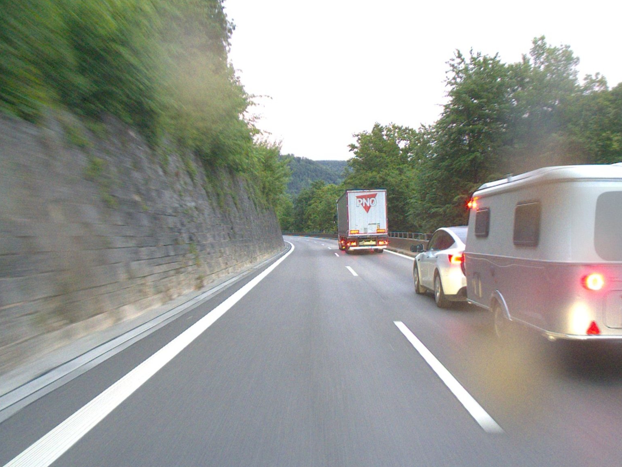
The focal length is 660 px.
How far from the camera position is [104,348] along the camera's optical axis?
896 centimetres

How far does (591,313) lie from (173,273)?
37.6 ft

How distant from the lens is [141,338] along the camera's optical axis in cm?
978

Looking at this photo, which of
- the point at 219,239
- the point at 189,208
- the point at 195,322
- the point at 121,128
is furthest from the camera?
the point at 219,239

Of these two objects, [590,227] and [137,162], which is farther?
[137,162]

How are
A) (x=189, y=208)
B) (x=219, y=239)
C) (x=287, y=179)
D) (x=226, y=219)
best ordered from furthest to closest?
(x=287, y=179) → (x=226, y=219) → (x=219, y=239) → (x=189, y=208)

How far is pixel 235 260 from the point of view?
89.4 feet

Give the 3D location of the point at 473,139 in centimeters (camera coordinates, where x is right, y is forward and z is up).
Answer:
(1546, 6205, 855)

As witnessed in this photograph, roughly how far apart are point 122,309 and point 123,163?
410 cm

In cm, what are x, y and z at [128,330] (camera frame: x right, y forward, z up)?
(-289, 1051, -146)

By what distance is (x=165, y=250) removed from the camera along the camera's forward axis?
15746 millimetres

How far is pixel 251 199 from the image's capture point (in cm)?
4376

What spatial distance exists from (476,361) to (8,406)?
198 inches

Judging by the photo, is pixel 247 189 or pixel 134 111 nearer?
pixel 134 111

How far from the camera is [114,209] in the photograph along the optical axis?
41.5ft

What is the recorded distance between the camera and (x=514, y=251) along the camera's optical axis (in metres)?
8.13

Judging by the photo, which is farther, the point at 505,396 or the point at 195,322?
the point at 195,322

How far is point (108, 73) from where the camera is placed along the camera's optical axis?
544 inches

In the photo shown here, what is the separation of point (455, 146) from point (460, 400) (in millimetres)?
60961

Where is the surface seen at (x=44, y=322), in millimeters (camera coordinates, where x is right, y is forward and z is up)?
(-3282, 8233, -1039)

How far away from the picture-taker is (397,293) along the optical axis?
1637 cm

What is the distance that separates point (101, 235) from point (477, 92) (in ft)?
185

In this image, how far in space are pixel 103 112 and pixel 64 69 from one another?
2299mm
